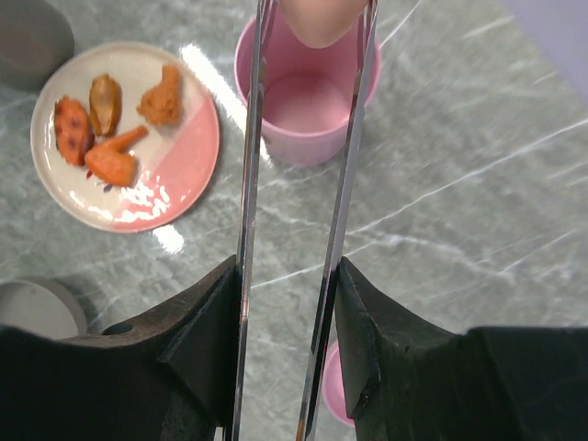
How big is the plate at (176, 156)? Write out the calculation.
Physical size ≈ 20.8 cm
Opposite edges: (67, 63), (183, 211)
Size in pixels = √((183 - 67)² + (211 - 63)²) = 188 px
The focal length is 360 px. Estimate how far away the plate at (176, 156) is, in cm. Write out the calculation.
Depth = focal length · physical size / size in pixels = 360 · 20.8 / 188 = 39.8 cm
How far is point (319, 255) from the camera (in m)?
0.42
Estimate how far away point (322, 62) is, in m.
0.37
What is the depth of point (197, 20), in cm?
41.1
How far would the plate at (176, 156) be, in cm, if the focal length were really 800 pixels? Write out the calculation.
Depth = focal length · physical size / size in pixels = 800 · 20.8 / 188 = 88.5 cm
